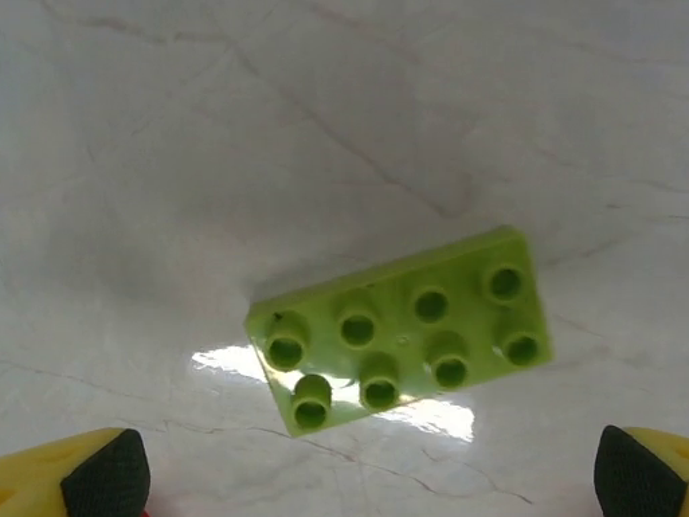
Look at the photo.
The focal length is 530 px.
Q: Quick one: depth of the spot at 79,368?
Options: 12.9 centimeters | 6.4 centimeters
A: 12.9 centimeters
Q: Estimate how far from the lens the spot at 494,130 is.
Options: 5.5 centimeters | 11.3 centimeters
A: 11.3 centimeters
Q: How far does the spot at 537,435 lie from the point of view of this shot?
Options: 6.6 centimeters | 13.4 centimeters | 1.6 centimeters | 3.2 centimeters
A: 13.4 centimeters
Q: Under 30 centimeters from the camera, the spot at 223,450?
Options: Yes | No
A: Yes
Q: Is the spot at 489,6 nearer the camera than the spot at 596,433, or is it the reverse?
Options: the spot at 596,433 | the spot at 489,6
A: the spot at 489,6
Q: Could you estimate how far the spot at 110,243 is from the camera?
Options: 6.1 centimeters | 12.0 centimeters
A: 12.0 centimeters
